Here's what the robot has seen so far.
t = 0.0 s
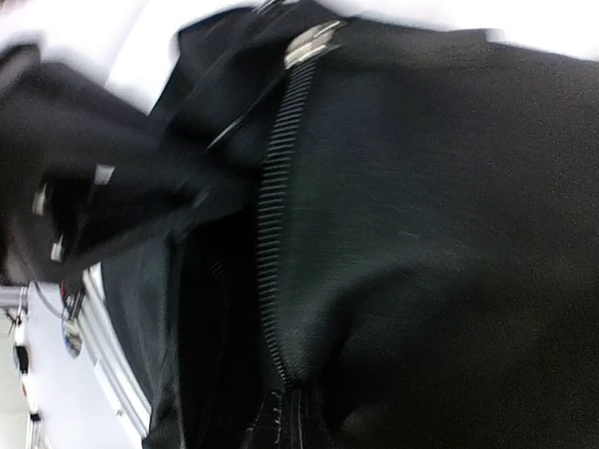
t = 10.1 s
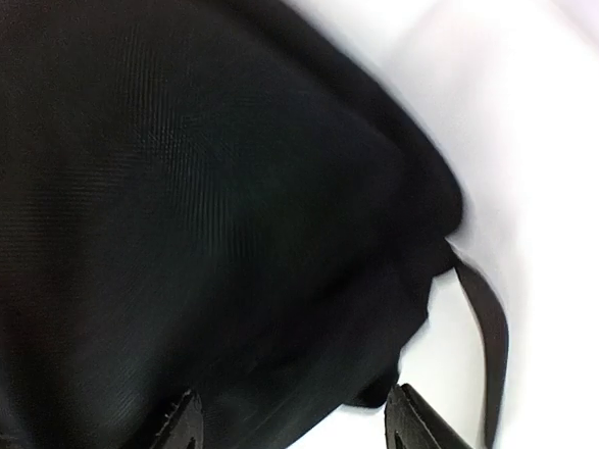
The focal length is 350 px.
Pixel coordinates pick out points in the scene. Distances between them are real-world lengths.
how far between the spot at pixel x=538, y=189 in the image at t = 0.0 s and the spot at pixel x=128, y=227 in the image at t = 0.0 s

Close to 0.163 m.

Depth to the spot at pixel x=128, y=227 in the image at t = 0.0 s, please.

I'd estimate 0.108 m.

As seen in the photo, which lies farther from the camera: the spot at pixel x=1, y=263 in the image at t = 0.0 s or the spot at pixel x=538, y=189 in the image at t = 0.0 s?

The spot at pixel x=538, y=189 in the image at t = 0.0 s is further.

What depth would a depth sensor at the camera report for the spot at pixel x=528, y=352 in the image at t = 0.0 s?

The camera is 0.116 m from the spot at pixel x=528, y=352 in the image at t = 0.0 s.

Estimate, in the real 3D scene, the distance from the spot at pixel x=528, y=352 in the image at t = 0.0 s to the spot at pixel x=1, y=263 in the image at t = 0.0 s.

Best guess: 0.199 m.

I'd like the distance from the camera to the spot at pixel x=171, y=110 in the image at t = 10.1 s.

Close to 0.094 m.

